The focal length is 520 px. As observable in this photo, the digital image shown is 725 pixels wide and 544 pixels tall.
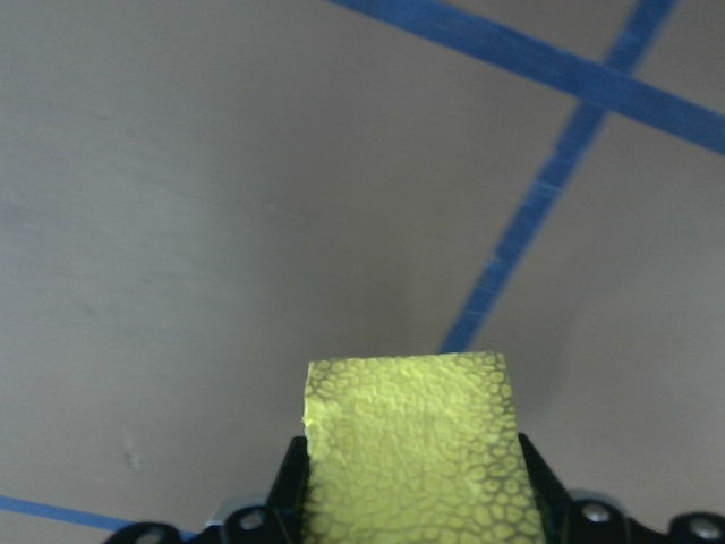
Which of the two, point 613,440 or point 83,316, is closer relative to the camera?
point 83,316

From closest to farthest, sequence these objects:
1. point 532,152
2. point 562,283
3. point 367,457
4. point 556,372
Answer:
point 367,457 → point 532,152 → point 562,283 → point 556,372

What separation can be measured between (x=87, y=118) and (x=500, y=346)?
6.10 inches

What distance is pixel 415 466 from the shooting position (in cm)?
13.0

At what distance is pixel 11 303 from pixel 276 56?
12.8 centimetres

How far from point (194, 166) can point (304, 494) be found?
0.099 metres

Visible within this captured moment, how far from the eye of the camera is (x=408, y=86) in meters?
0.148

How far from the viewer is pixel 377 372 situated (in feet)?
0.494

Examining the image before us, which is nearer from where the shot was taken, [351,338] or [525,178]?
[525,178]

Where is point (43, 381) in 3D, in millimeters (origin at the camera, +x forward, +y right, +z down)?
(199, -124, 43)

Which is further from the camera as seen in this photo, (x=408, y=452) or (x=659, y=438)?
(x=659, y=438)

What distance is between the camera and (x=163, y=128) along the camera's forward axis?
0.152m

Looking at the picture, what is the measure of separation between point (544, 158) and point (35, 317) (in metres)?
0.181

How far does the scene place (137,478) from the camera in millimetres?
228

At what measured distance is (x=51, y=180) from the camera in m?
0.160

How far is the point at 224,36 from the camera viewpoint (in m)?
0.140

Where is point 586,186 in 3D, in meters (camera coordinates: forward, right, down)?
(0.164, 0.068, -0.026)

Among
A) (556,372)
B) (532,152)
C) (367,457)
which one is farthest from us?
(556,372)

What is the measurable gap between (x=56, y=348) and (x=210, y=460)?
3.04 inches

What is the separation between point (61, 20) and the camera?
5.41 inches

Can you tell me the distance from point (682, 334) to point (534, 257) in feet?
0.228

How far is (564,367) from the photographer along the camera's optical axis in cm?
20.0

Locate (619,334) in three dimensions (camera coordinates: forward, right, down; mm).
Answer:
(193, 92, 24)
